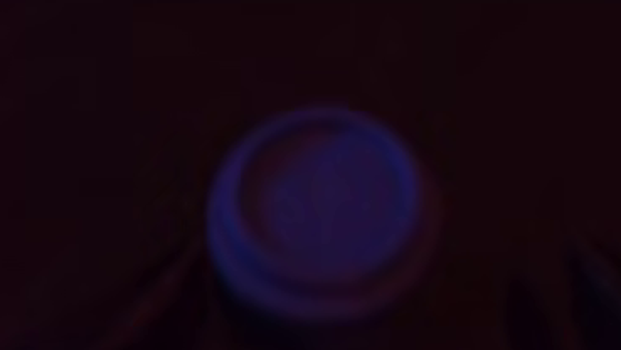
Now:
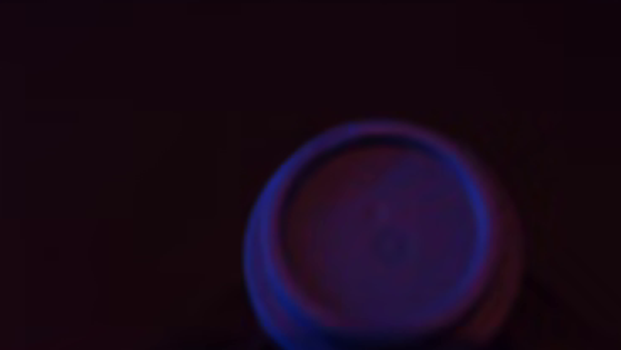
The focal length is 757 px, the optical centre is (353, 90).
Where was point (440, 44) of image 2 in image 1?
out of view
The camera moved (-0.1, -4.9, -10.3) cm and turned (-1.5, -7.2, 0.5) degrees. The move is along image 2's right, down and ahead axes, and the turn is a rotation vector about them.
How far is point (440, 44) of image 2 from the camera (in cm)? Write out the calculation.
Match in image 1: out of view, so can't triangulate
Estimated depth ≈ 34.9 cm
